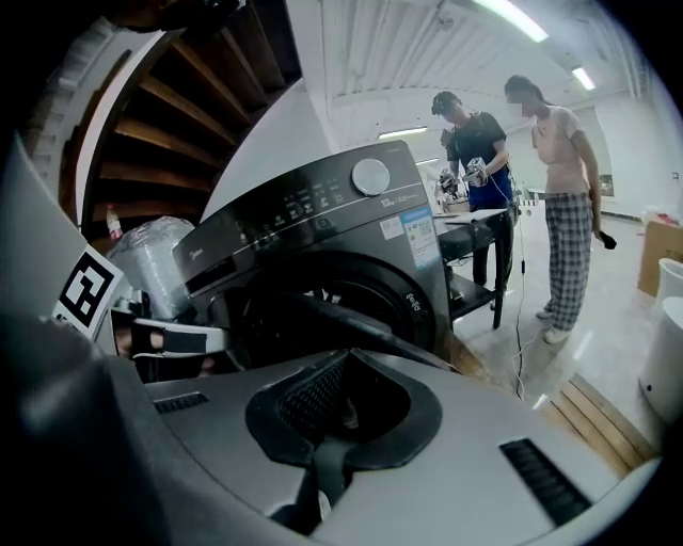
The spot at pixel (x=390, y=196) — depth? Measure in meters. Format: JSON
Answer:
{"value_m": 0.27}
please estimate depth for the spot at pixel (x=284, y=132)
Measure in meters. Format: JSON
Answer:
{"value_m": 1.27}
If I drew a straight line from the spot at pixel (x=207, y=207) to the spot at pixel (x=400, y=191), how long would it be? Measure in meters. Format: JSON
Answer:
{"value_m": 2.05}
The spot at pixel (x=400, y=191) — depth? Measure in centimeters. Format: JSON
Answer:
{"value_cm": 27}
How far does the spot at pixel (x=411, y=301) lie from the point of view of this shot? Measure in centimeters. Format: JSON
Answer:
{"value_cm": 33}
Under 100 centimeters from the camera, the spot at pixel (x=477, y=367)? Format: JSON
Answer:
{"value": true}
